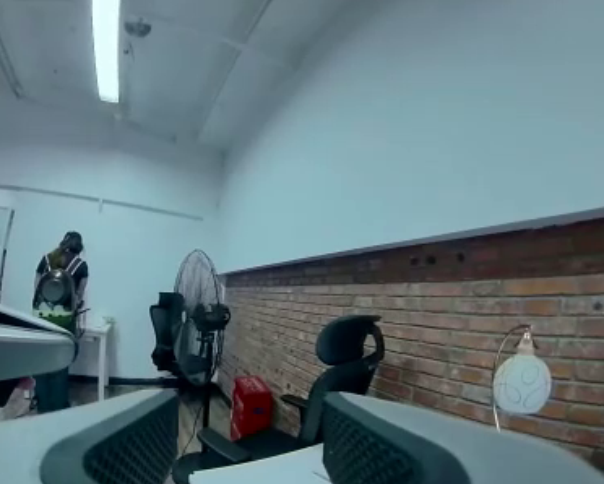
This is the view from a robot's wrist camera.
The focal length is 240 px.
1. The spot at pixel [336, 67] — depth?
1.41 m
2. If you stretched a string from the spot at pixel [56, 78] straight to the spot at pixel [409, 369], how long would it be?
4.01 m
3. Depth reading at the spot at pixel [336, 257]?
1.39 m
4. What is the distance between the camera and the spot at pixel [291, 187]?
1.65 m
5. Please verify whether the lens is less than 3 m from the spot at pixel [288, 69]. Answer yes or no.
yes
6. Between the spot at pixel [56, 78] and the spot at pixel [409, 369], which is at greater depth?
the spot at pixel [56, 78]
